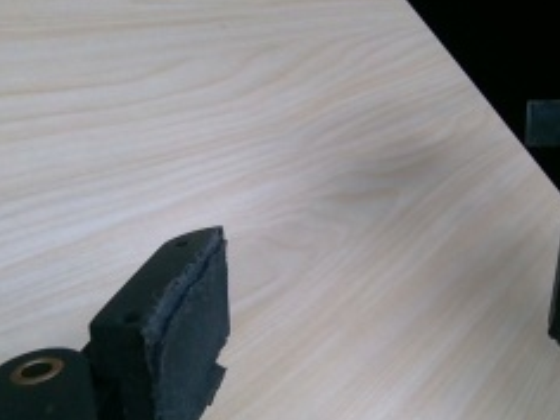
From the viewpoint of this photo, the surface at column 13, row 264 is 21.9cm away.
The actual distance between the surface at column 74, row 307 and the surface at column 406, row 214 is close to 21.6cm.
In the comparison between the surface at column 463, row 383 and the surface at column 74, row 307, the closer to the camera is the surface at column 74, row 307.
